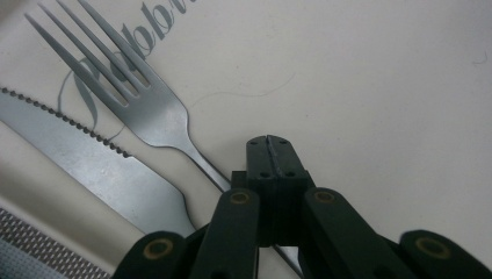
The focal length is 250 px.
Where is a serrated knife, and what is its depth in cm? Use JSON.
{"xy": [134, 190], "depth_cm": 10.5}
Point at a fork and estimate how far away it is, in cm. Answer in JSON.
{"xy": [151, 111], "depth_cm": 11.0}
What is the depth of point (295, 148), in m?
0.119
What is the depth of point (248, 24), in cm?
12.3
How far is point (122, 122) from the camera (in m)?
0.108
